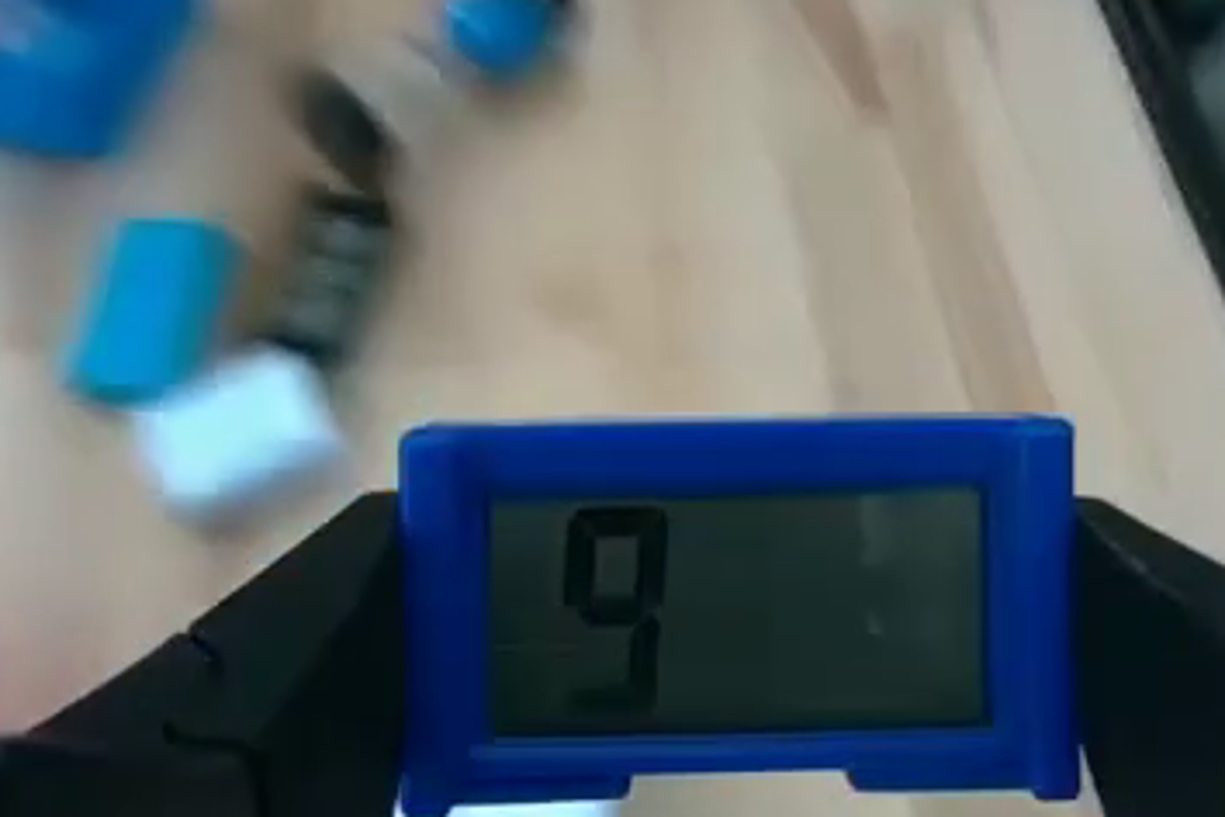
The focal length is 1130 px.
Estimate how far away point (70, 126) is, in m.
0.375
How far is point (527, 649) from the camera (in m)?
0.094
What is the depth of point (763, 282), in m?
0.373
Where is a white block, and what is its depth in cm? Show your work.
Position in the image: (240, 431)
Edges: (150, 478), (323, 392)
Size in pixels = √((323 − 150)² + (478 − 392)²) = 193 px
Actual size ≈ 5.3 cm
Depth = focal length × actual size / size in pixels = 1130 × 5.3 / 193 = 31.0 cm
